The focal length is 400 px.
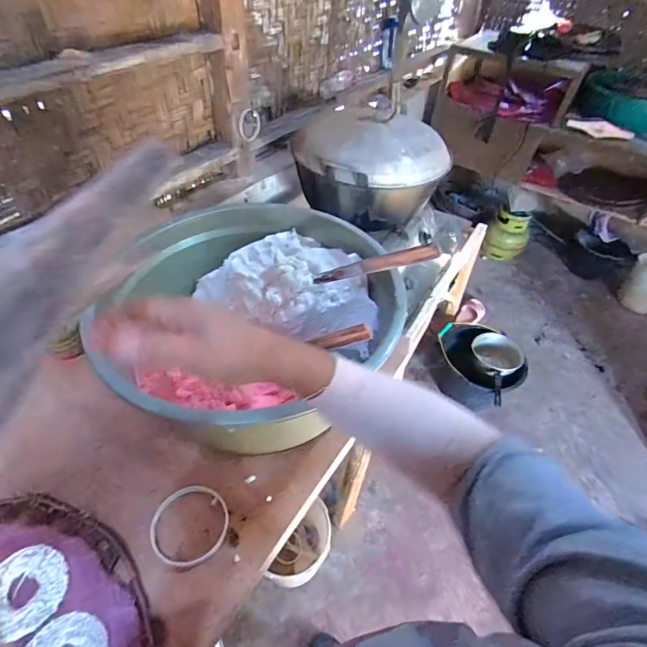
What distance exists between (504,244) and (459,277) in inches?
30.52

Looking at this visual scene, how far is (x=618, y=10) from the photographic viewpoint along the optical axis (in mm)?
1614

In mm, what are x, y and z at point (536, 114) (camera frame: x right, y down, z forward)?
(903, -888, 1704)

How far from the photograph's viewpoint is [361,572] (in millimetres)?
1220

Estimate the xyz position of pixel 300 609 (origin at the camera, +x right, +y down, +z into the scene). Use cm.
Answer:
(-6.6, 81.7, 115.0)

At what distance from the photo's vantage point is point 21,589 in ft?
1.380

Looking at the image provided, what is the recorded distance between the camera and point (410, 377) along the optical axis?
5.370 feet

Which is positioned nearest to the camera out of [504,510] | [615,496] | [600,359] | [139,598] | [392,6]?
[504,510]

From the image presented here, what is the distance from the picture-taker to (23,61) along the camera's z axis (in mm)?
756

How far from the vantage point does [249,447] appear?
0.560m

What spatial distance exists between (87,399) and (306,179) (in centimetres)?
77.5

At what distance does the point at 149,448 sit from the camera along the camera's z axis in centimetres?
55.5

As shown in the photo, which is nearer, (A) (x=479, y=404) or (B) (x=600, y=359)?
(A) (x=479, y=404)

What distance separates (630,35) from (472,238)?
1.137 m

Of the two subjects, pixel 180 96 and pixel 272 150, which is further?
pixel 272 150

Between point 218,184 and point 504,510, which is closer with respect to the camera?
point 504,510

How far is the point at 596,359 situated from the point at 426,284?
41.64 inches

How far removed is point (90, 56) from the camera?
787 mm

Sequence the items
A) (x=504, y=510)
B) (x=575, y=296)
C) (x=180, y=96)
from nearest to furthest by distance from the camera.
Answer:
(x=504, y=510)
(x=180, y=96)
(x=575, y=296)

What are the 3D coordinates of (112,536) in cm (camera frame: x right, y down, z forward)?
(-24.6, 24.9, 46.8)

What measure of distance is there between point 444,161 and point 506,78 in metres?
1.131

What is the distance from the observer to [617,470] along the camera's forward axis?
55.20 inches

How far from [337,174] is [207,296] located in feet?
1.630
